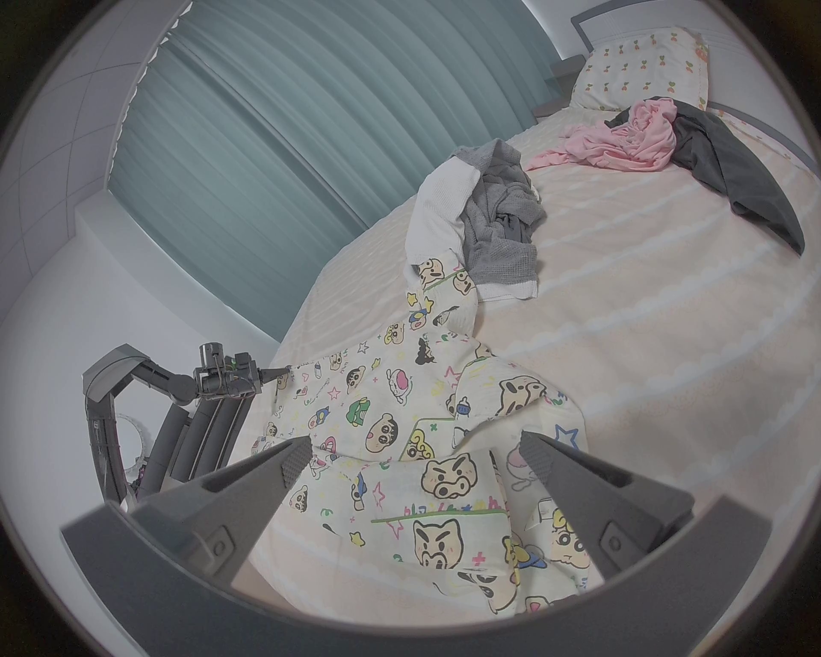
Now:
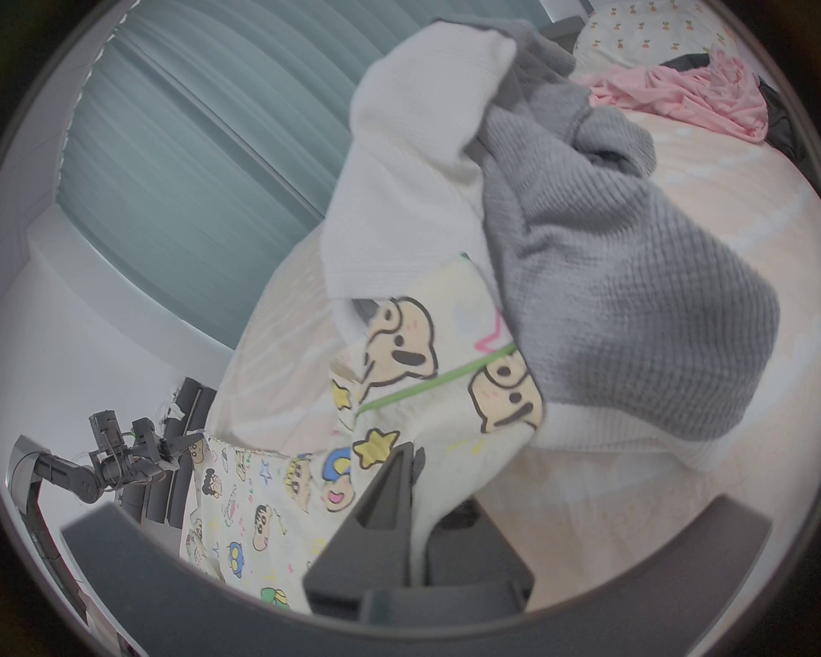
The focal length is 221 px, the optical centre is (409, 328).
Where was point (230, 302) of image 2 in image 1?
[276, 293]
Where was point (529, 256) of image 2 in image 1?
[476, 250]
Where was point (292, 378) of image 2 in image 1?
[369, 315]
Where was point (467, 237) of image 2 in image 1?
[457, 244]
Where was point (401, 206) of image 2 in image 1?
[438, 234]
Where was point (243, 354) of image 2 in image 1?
[309, 321]
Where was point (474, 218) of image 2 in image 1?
[459, 239]
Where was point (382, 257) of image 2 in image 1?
[431, 250]
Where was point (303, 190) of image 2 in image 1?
[351, 204]
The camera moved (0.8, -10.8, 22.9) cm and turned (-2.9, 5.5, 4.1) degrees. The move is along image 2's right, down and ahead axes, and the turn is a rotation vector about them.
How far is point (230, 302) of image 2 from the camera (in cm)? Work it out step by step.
Match in image 1: (276, 293)
Lens distortion: too large to triangulate
Depth ≈ 144.6 cm
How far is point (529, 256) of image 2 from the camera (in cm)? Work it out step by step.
Match in image 1: (476, 250)
Lens distortion: too large to triangulate
Depth ≈ 8.9 cm
